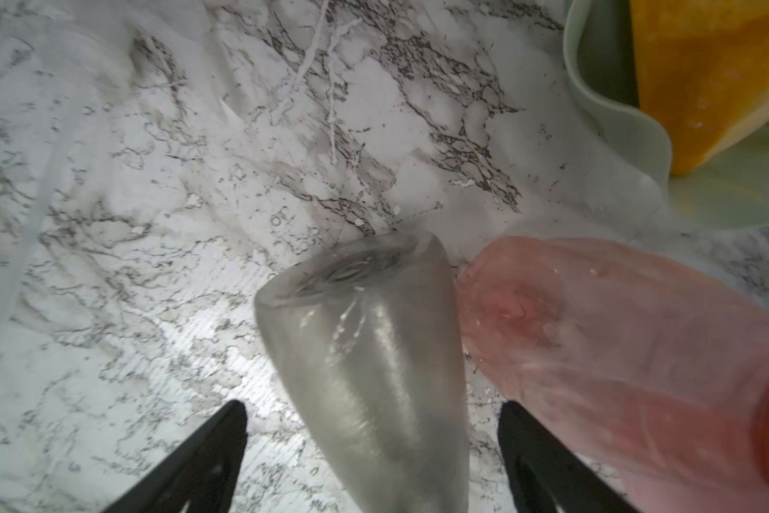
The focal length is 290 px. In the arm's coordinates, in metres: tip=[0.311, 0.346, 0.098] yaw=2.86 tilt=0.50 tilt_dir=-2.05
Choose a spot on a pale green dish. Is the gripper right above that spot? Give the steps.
Pale green dish: at (716, 201)
Where the gripper would land: (362, 349)
Offset right in the picture ≈ 0.168 m
Offset up in the picture ≈ 0.078 m
Picture right, in the arm's axes = (cos(yaw), sin(yaw)) = (cos(2.86), sin(2.86)) = (-0.961, 0.278)
Picture up, in the arm's axes = (-sin(yaw), cos(yaw)) = (-0.278, -0.961)
Move = offset right * picture right + offset up * picture up = 0.168 * (-0.961, 0.278) + 0.078 * (-0.278, -0.961) = (-0.183, -0.028) m
Target = tip + move = (0.311, 0.346) + (-0.183, -0.028) = (0.128, 0.318) m
Distance to move = sqrt((-0.183)^2 + (-0.028)^2) = 0.185 m
Lined up (within 0.02 m)? 0.185 >= 0.02, so no
